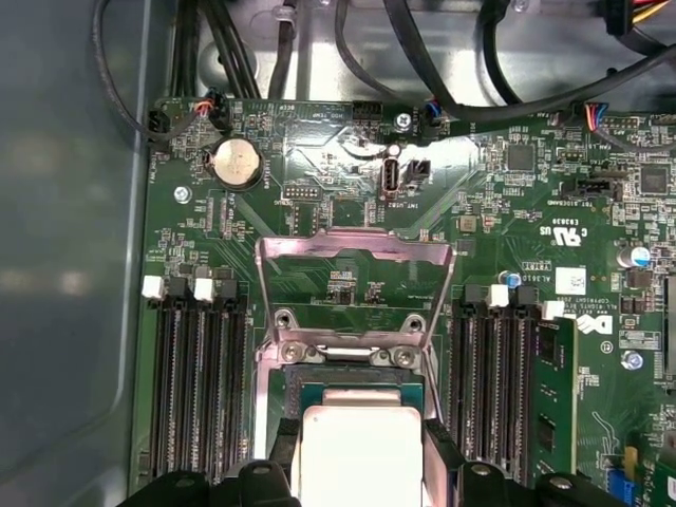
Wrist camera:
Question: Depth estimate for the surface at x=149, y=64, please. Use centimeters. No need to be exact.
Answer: 18 centimeters

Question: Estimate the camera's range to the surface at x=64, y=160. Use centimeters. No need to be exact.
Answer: 13 centimeters

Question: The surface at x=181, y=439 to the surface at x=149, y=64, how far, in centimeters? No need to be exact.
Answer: 16 centimeters

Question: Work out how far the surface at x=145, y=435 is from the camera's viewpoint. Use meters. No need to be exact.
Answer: 0.17 meters

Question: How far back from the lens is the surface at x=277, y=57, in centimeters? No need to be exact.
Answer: 20 centimeters

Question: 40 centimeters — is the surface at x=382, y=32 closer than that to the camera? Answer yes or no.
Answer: yes

